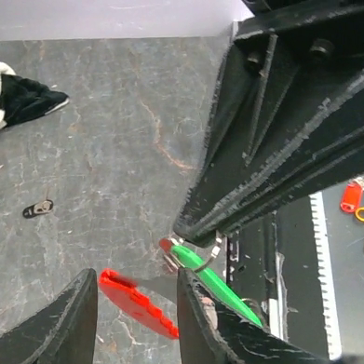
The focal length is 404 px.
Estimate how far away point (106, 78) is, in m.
0.761
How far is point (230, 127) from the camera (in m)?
0.159
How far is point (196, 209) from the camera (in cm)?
15.6
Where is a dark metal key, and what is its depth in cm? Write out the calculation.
Location: (38, 209)
Opposite edges: (22, 215), (53, 203)
Size in the image = sqrt((53 - 22)**2 + (215 - 203)**2) = 33 px
Real size ~ 5.0 cm
Distance from the camera = focal length * real size / size in the image = 404 * 5.0 / 33 = 61.2 cm
